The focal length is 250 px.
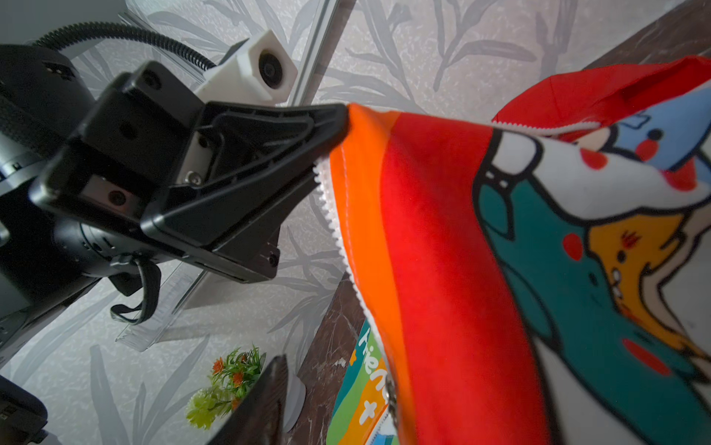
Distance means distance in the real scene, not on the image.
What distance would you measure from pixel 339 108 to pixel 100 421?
0.82 meters

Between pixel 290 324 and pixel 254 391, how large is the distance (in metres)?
0.73

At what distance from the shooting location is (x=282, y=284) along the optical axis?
76.7cm

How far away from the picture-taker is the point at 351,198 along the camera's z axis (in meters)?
0.09

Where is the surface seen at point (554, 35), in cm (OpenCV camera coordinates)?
(32.1, -27.2, 38.5)

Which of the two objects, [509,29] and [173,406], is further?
[173,406]

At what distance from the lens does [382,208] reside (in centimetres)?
8.1

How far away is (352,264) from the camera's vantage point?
0.09 metres

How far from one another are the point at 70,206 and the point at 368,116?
113 millimetres

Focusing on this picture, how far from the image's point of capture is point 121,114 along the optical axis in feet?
0.33

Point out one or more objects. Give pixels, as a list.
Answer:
- slider (391,397)

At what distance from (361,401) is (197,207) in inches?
14.18

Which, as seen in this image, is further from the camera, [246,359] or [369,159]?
[246,359]

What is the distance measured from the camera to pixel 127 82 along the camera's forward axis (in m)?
0.11

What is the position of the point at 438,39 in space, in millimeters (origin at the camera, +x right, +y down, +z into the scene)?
(169, -318, 460)

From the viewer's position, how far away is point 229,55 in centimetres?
16.4

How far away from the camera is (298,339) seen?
745mm

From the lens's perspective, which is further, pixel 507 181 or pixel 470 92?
pixel 470 92
